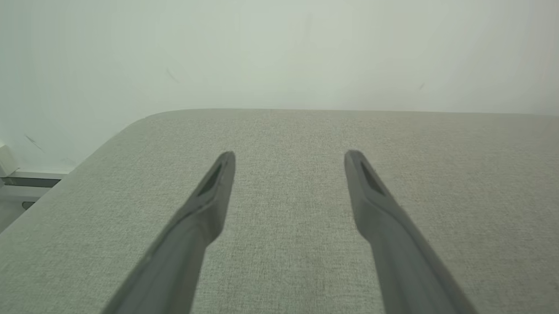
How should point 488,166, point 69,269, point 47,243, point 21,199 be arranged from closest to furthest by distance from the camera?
point 69,269
point 47,243
point 488,166
point 21,199

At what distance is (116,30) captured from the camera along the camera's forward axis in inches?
23.11

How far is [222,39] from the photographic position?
1.914 feet

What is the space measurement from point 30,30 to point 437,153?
34.38 inches

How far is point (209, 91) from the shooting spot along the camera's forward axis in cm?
64.2

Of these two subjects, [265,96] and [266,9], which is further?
[265,96]

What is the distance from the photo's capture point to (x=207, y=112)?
490 millimetres

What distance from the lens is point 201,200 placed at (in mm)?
84

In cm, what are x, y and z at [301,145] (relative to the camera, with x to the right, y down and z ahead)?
(2.9, -1.5, 35.2)

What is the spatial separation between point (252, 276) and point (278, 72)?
0.493m

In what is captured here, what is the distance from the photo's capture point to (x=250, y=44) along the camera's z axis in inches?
22.99

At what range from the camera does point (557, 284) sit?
19.0 centimetres

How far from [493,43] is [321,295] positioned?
654mm

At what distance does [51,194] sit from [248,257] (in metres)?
0.272

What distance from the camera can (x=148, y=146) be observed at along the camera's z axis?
1.255 feet

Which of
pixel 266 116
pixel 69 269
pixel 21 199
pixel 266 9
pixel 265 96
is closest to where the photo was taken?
pixel 69 269

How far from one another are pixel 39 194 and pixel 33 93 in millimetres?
270

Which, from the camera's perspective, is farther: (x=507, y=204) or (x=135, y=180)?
(x=135, y=180)

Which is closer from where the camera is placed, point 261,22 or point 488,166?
point 488,166

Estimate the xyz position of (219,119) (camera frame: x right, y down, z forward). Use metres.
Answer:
(-0.099, -0.062, 0.446)

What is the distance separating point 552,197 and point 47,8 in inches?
36.86

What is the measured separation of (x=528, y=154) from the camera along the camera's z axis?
325 millimetres

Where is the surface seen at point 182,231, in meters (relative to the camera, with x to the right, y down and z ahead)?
(-0.027, 0.020, 0.074)
